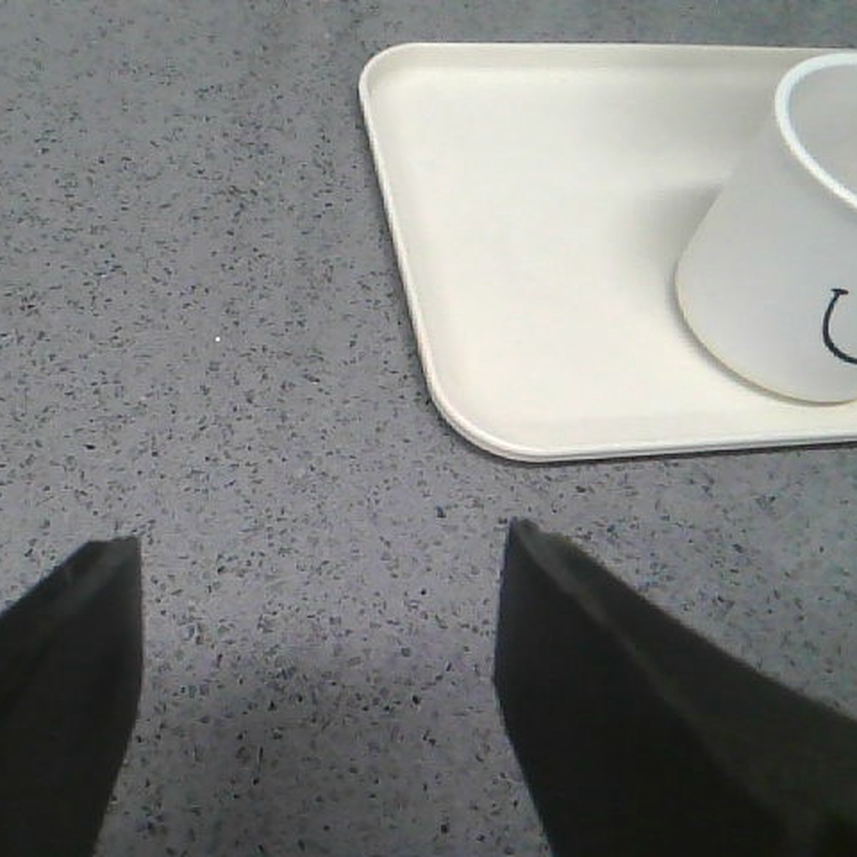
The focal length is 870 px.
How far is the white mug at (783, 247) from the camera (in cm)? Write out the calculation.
True size ~ 10.8 cm
Edge pixels: (783, 77), (783, 393)
Size in pixels = 393 - 77 = 316 px
Distance from the camera = focal length * true size / size in pixels = 870 * 10.8 / 316 = 29.7 cm
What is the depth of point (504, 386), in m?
0.313
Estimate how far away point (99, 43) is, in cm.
40.0
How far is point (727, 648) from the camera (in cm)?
26.9
